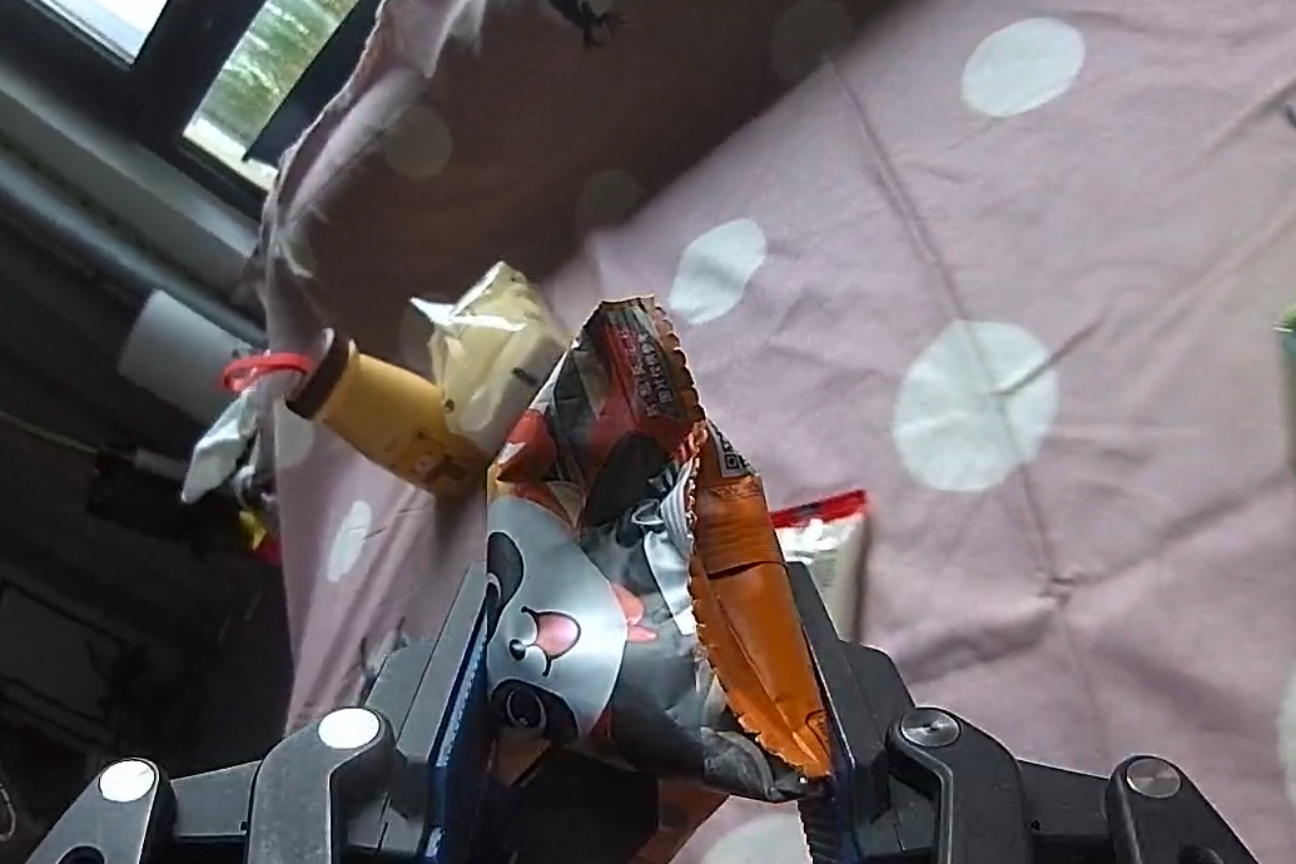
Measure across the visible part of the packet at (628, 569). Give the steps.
Real span ≈ 3.9 cm
Opposite edges: (485, 609), (772, 530)
Apparent span = sqrt((772 - 485)^2 + (609 - 530)^2) = 298 px
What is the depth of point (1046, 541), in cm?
21.5
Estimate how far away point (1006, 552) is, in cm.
22.3
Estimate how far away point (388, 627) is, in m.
0.489
